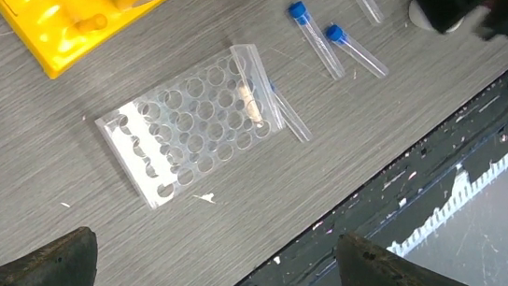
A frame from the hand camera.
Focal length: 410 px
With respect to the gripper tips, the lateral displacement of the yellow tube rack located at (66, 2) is 0.100 metres to the left.
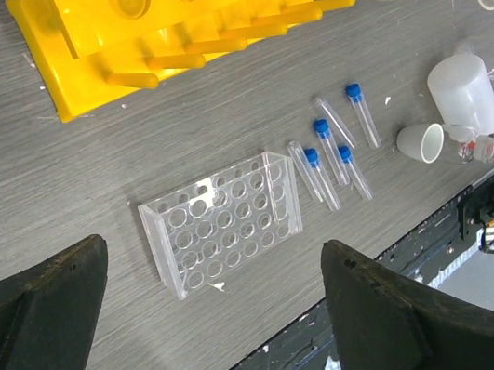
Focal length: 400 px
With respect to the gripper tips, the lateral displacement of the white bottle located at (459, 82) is 0.274 metres to the right.
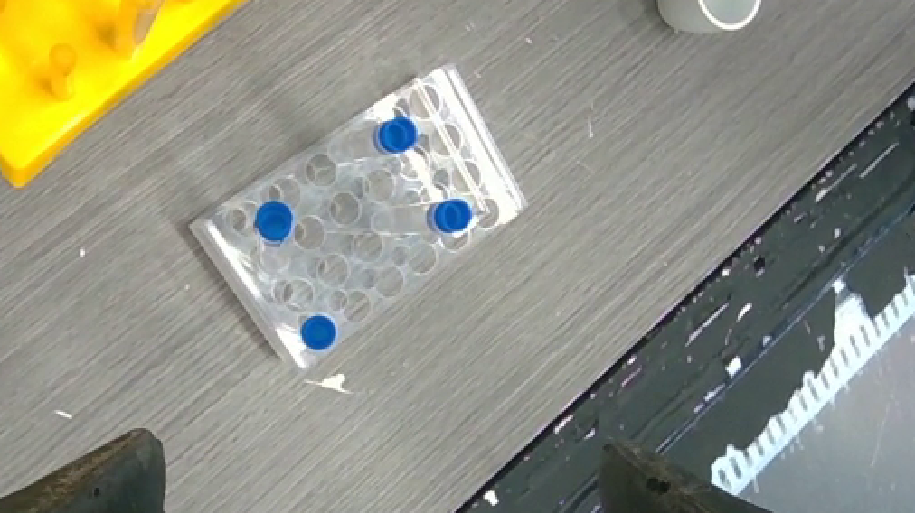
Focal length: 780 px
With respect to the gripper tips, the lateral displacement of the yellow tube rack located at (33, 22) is 0.133 metres to the left.
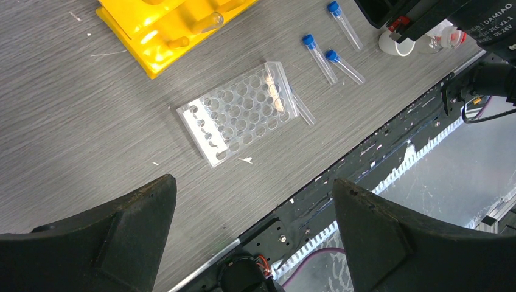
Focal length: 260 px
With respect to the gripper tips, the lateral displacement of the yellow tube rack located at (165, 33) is 0.092 metres to the left.
